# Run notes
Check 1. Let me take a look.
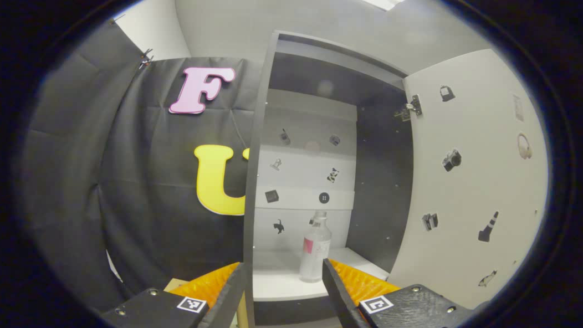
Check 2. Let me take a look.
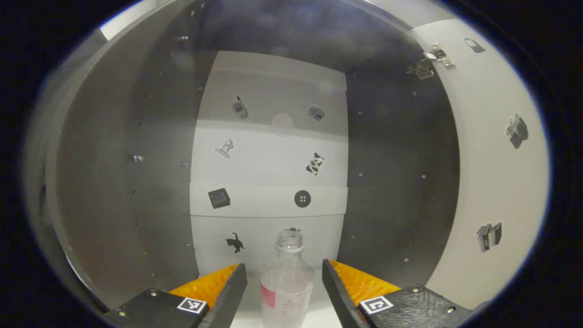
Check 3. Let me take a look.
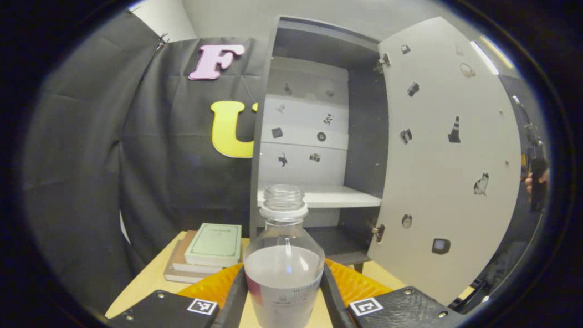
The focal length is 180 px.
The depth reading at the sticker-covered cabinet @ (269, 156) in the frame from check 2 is 372mm.
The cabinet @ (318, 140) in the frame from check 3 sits 712mm from the camera.
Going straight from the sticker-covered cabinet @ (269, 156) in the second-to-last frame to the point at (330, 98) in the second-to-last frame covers 253mm.
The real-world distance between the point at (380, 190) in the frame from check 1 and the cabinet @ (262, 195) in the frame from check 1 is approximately 365mm.
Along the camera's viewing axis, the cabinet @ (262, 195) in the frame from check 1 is 542mm out.
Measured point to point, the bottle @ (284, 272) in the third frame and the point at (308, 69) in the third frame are 846mm apart.
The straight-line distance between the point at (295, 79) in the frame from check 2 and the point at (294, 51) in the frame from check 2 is 92mm.
